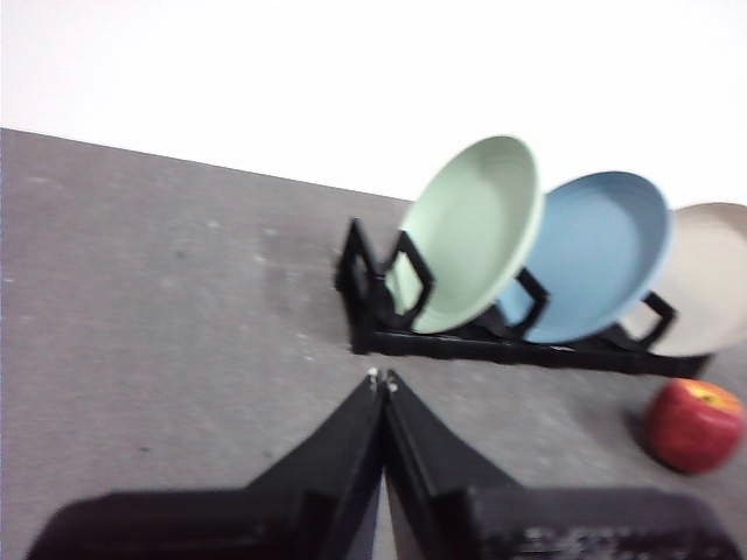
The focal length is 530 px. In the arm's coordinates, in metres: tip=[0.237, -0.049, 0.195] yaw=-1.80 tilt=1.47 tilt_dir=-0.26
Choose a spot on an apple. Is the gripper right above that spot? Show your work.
Apple: pixel (693, 428)
Going straight down, the gripper lands: below the image
Offset right in the image: about 0.291 m
Offset up in the image: about 0.215 m
Image right, in the arm's axes = (cos(yaw), sin(yaw)) = (cos(-1.80), sin(-1.80)) = (-0.227, -0.974)
Image up, in the arm's axes = (-sin(yaw), cos(yaw)) = (0.974, -0.227)
Move = offset right * image right + offset up * image up = 0.291 * (-0.227, -0.974) + 0.215 * (0.974, -0.227) = (0.143, -0.332) m
New position = tip + move = (0.237, -0.049) + (0.143, -0.332) = (0.380, -0.381) m
Distance to move = sqrt(0.143^2 + (-0.332)^2) = 0.361 m
Lined up (within 0.02 m)? 0.361 >= 0.02, so no
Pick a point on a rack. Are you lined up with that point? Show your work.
Rack: pixel (379, 329)
Going straight down, the gripper lands: below the image
Offset right in the image: about 0.043 m
Offset up in the image: about 0.299 m
Image right, in the arm's axes = (cos(yaw), sin(yaw)) = (cos(-1.80), sin(-1.80)) = (-0.227, -0.974)
Image up, in the arm's axes = (-sin(yaw), cos(yaw)) = (0.974, -0.227)
Move = offset right * image right + offset up * image up = 0.043 * (-0.227, -0.974) + 0.299 * (0.974, -0.227) = (0.281, -0.110) m
New position = tip + move = (0.237, -0.049) + (0.281, -0.110) = (0.518, -0.159) m
Distance to move = sqrt(0.281^2 + (-0.110)^2) = 0.302 m
Lined up (within 0.02 m)? 0.302 >= 0.02, so no
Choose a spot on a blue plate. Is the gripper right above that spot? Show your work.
Blue plate: pixel (598, 253)
Going straight down, the gripper lands: below the image
Offset right in the image: about 0.236 m
Offset up in the image: about 0.369 m
Image right, in the arm's axes = (cos(yaw), sin(yaw)) = (cos(-1.80), sin(-1.80)) = (-0.227, -0.974)
Image up, in the arm's axes = (-sin(yaw), cos(yaw)) = (0.974, -0.227)
Move = offset right * image right + offset up * image up = 0.236 * (-0.227, -0.974) + 0.369 * (0.974, -0.227) = (0.306, -0.314) m
New position = tip + move = (0.237, -0.049) + (0.306, -0.314) = (0.543, -0.363) m
Distance to move = sqrt(0.306^2 + (-0.314)^2) = 0.438 m
Lined up (within 0.02 m)? 0.438 >= 0.02, so no
